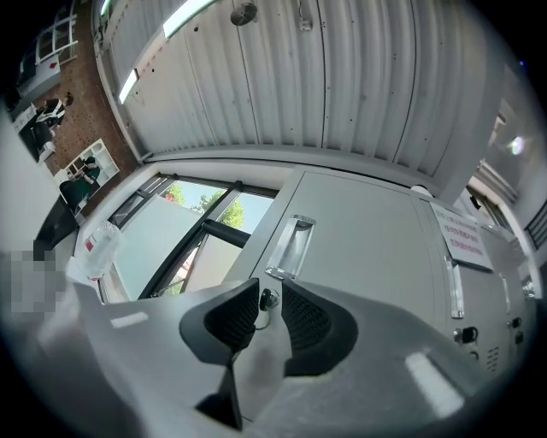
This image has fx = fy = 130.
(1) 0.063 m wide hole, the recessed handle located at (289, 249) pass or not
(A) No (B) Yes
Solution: B
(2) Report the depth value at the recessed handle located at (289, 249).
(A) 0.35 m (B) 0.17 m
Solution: B
